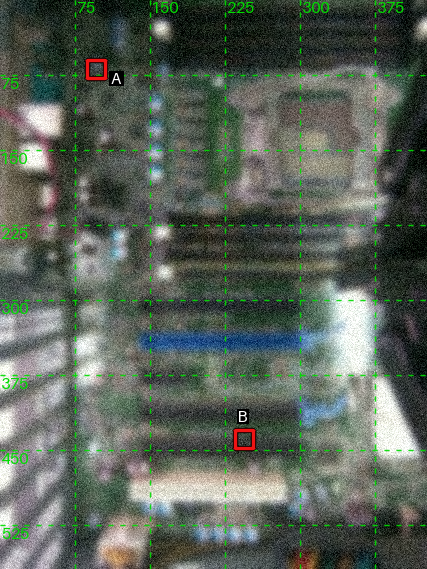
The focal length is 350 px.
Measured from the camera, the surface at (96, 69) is 210 millimeters away.
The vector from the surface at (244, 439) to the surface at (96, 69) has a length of 237 millimeters.
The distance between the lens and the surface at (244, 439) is 202 millimeters.
